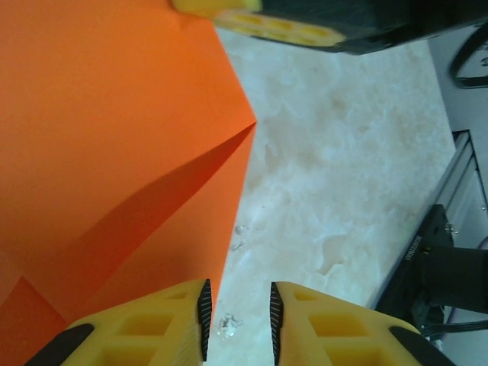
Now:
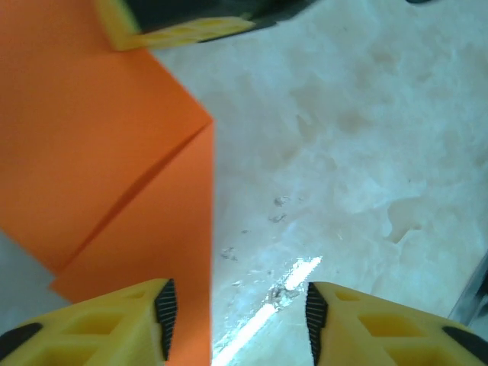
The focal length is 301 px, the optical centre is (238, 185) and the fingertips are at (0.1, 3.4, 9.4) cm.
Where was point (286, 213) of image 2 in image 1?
[243, 241]
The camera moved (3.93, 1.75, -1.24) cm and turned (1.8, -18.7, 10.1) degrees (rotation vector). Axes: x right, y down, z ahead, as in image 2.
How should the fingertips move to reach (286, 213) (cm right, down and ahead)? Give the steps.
Same point in image 1: (243, 241)
Lens distortion: small
Corrected for the turn = (243, 241) rotated by (-1.8, 18.7, -10.1) degrees = (357, 244)
Disparity in x = 357 - 286 = 71 px
Pixels from centre = 357 - 238 = 119 px
Depth = (focal length · move right - pixels from centre · move ahead) / disparity = (301 · 3.93 - 119 · (-1.24)) / 71 = (1182.93 - (-147.56)) / 71 = 1330.49 / 71 = 18.7 cm
Right of the camera = (x - centre x) · depth / focal length = (286 - 238) · 18.7 / 301 = 3.0 cm
Down from the camera = (y - centre y) · depth / focal length = (213 - 185) · 18.7 / 301 = 1.7 cm
Offset = (right, down, depth) - fingertips = (3.0, 1.7, 18.7) - (0.1, 3.4, 9.4) = (2.9, -1.7, 9.3) cm
Would closing now pinch that exact spot? no
